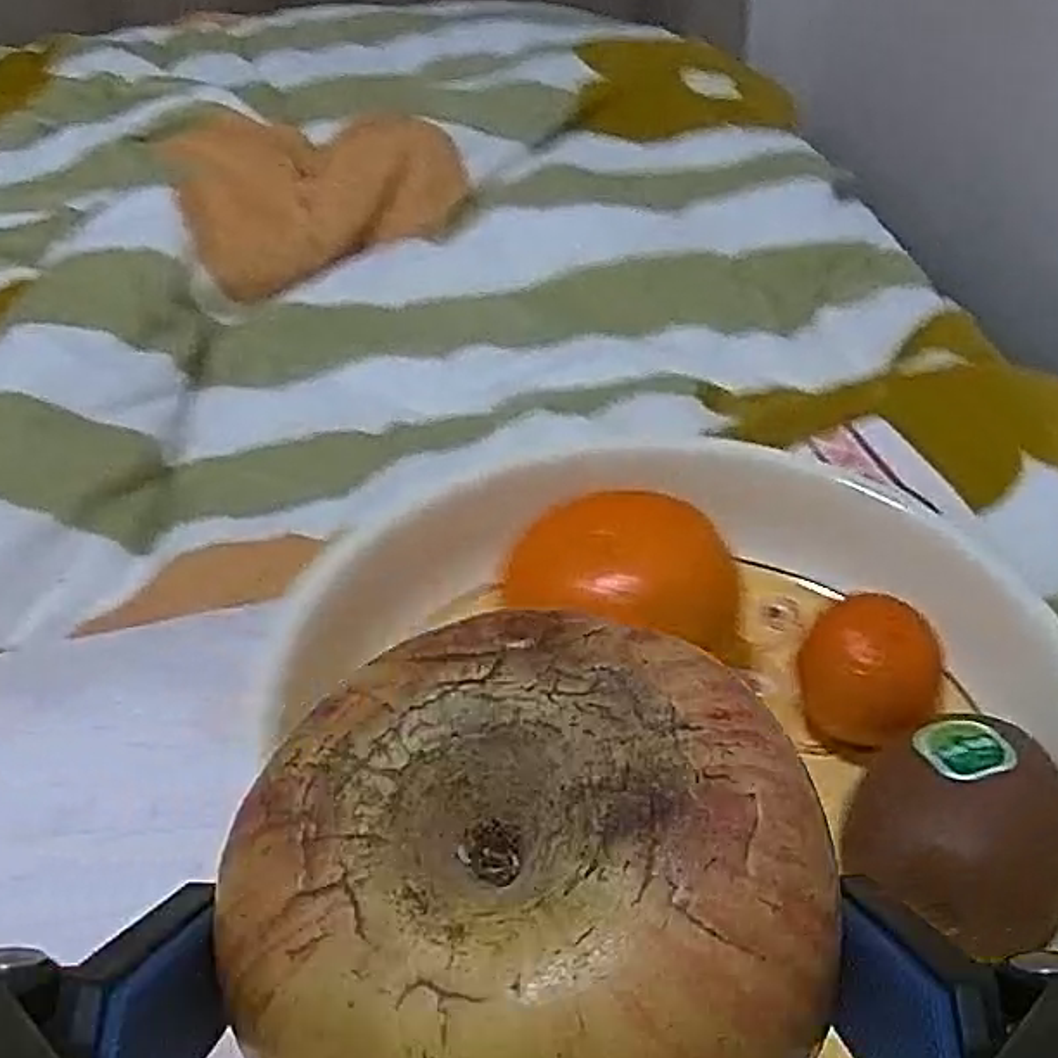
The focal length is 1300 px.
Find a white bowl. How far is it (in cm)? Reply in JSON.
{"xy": [1043, 616], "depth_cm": 30.7}
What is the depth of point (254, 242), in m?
0.791
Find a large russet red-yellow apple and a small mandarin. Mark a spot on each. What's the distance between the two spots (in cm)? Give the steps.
Large russet red-yellow apple: at (526, 920), depth ≈ 11.7 cm
Small mandarin: at (868, 664), depth ≈ 29.6 cm
Offset in the image plane ≈ 8.1 cm
Depth offset = 29.6 − 11.7 = 17.9 cm
Straight-line distance = √(offset in the image plane² + depth offset²) = √(8.1² + 17.9²) = 19.6 cm
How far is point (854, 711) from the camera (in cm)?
29.9
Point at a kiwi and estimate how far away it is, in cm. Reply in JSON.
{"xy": [958, 818], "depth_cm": 25.0}
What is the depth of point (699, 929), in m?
0.116
